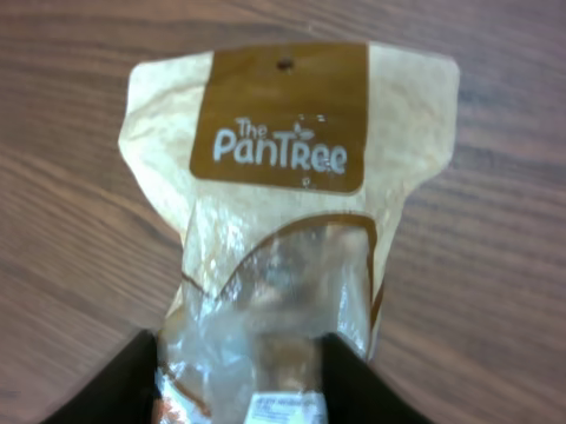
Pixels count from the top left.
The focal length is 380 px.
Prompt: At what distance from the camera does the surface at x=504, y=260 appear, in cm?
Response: Approximately 19.6 centimeters.

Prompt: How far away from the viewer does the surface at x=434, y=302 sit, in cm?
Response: Approximately 20.3 centimeters.

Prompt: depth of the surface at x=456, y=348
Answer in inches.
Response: Approximately 8.0 inches.

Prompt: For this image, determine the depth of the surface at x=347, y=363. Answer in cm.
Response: Approximately 7.5 centimeters.

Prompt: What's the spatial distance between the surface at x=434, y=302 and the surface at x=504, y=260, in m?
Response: Approximately 0.038 meters.

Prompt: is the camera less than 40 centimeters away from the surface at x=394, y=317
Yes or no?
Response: Yes.

